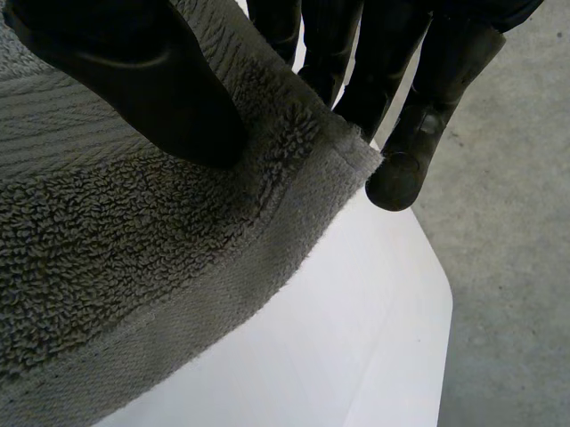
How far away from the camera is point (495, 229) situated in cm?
53.3

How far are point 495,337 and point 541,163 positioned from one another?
0.300m

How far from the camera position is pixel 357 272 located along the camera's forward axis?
1.167 feet

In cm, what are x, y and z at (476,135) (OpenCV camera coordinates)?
(28.2, -10.9, 50.6)

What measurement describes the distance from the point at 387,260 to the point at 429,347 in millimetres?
118

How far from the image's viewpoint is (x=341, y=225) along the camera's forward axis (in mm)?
367

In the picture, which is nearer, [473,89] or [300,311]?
[300,311]

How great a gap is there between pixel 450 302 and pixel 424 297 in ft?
0.377

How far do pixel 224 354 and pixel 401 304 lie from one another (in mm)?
268

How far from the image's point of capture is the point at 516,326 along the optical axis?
0.564 metres

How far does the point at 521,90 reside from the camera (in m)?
0.464

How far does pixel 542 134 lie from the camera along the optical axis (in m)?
0.468

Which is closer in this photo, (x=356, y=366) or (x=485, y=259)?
(x=356, y=366)

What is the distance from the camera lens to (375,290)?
371mm

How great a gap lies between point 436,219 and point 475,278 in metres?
0.117

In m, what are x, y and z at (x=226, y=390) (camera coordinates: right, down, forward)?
(-0.031, 0.102, 0.197)

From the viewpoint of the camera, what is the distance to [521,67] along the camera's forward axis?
0.456 meters

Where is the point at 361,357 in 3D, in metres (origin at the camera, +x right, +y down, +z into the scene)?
(0.069, 0.128, 0.305)

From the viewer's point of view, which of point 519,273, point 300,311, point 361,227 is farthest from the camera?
point 519,273

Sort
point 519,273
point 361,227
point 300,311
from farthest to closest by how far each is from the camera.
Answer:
1. point 519,273
2. point 361,227
3. point 300,311

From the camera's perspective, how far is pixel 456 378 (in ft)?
2.118

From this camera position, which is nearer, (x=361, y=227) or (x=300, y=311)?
(x=300, y=311)

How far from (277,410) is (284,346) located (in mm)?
39
